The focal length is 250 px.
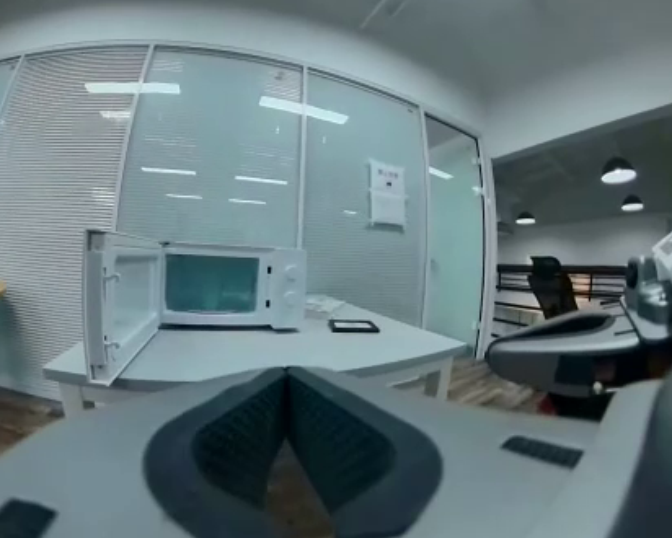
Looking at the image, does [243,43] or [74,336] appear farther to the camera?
[243,43]

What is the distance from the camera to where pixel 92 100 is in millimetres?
829

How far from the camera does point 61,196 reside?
2.672 feet

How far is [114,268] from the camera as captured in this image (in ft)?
0.97

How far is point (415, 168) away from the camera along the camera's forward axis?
192.5cm

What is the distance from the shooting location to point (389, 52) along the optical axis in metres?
1.82

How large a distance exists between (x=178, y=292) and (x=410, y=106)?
2.27 m

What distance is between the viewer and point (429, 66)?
2068 mm

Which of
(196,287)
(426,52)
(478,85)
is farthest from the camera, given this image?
(478,85)

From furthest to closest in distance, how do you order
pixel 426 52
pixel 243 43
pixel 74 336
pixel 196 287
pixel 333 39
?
pixel 426 52 > pixel 333 39 > pixel 243 43 > pixel 74 336 > pixel 196 287

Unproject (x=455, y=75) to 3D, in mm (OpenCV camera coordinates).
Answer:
(1455, -2108, 2265)

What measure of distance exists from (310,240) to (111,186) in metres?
1.24

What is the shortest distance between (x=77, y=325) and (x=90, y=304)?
1.28 m

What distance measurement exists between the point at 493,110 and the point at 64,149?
13.159ft

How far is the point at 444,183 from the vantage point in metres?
2.18

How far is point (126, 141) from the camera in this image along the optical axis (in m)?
0.97

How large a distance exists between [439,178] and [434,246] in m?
0.63

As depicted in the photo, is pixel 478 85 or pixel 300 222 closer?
pixel 300 222

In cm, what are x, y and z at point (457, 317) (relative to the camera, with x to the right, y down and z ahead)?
(117.3, 46.4, 233.4)

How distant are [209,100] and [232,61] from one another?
373 mm

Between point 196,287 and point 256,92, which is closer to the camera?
point 196,287

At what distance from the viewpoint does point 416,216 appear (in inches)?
76.27

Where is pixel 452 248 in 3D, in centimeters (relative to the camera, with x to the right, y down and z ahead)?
(107.7, -17.5, 224.0)
